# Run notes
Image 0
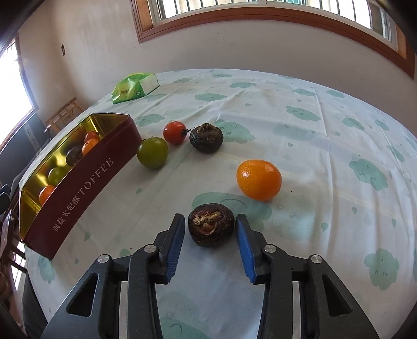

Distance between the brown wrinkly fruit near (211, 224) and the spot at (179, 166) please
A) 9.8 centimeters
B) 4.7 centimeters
A
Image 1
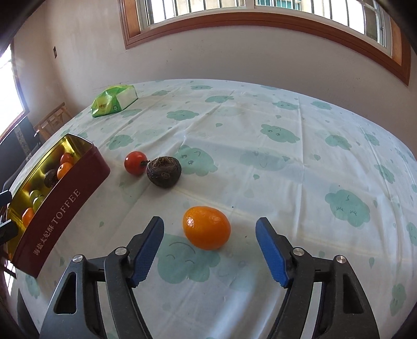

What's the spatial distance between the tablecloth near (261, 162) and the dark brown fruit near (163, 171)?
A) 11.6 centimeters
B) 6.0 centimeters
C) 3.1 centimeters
A
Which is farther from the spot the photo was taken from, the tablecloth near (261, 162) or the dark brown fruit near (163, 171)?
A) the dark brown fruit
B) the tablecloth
B
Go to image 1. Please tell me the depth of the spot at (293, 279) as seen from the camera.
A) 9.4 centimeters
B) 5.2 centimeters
B
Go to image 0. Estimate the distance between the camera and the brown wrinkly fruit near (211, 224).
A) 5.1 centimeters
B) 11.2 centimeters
B
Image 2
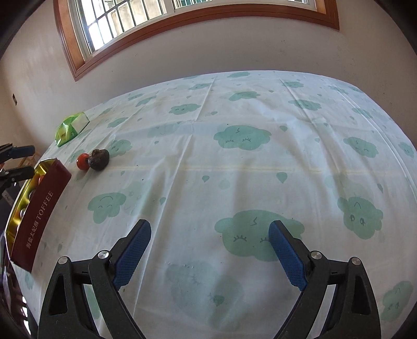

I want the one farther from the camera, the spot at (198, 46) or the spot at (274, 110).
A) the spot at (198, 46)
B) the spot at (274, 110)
A
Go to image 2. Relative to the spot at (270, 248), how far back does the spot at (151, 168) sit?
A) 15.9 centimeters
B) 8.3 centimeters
B
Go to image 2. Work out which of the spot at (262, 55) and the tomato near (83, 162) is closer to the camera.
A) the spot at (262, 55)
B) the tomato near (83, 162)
B
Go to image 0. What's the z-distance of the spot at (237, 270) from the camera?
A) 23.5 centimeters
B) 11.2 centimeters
B
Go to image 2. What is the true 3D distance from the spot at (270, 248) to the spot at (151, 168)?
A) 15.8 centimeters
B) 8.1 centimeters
A
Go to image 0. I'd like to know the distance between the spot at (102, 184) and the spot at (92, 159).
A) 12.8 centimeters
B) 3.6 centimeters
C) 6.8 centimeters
B
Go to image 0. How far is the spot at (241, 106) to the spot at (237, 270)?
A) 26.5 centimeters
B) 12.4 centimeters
A
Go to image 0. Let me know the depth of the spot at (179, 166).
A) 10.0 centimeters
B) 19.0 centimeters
B
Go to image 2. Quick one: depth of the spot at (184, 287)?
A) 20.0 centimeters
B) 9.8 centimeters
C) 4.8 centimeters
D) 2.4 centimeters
B
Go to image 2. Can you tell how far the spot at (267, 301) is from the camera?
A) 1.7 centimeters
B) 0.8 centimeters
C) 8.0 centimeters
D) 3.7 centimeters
C
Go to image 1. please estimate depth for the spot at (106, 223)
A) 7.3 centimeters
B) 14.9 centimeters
B
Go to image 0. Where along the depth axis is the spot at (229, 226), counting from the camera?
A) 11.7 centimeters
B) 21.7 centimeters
A
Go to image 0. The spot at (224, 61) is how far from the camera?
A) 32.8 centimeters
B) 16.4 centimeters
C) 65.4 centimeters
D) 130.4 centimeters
C
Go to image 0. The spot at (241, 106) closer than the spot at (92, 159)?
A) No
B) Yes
A
